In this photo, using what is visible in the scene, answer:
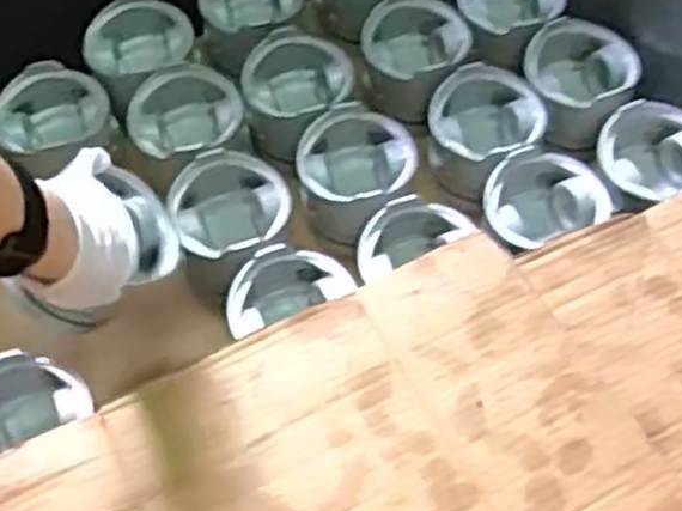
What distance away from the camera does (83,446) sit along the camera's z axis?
677 mm

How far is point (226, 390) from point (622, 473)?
0.287m

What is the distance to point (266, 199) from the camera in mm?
830

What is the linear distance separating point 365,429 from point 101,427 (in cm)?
19.0

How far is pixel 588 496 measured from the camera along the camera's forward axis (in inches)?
24.90

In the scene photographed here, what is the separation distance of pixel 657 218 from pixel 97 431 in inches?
18.45

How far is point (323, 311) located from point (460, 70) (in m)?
0.291

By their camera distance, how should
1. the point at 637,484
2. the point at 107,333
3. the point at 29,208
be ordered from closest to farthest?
the point at 29,208
the point at 637,484
the point at 107,333

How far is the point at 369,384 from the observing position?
2.263 feet

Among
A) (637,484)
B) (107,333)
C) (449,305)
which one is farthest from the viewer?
(107,333)

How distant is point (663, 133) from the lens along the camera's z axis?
33.67 inches

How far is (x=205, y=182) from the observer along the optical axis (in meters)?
0.871

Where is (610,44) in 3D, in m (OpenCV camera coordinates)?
(0.256, -0.200, 0.894)

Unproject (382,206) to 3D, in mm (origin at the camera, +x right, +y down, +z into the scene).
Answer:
(35, -41, 800)

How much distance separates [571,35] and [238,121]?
0.330 m

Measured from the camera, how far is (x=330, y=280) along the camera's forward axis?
77.2 centimetres

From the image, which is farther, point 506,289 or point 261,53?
point 261,53

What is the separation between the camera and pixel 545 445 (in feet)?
2.148

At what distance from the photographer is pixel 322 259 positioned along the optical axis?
2.552 ft

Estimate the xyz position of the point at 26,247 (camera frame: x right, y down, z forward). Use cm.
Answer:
(-16.2, -0.4, 49.6)

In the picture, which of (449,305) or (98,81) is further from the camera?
(98,81)

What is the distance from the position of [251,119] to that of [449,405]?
35.2 cm

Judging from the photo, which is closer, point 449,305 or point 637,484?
point 637,484
